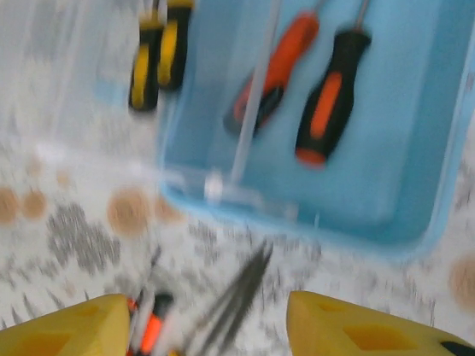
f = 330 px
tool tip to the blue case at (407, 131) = 20.2 centimeters
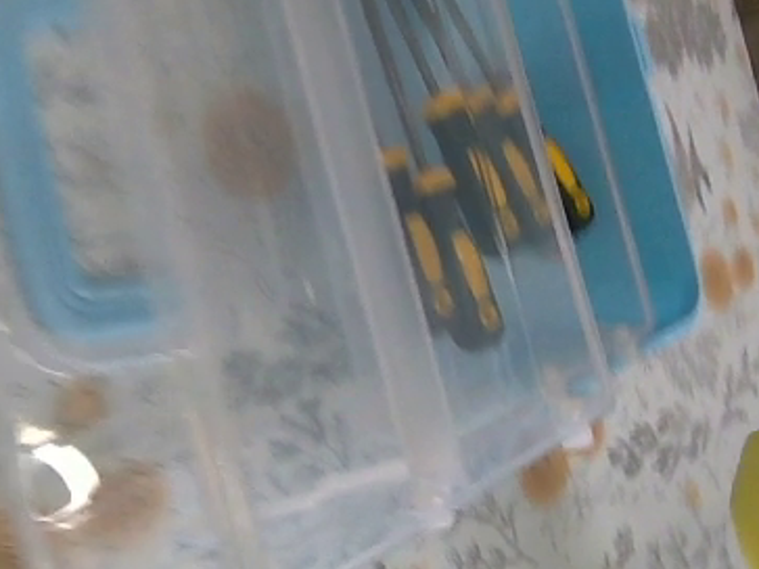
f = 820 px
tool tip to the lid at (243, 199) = 23.5 centimeters
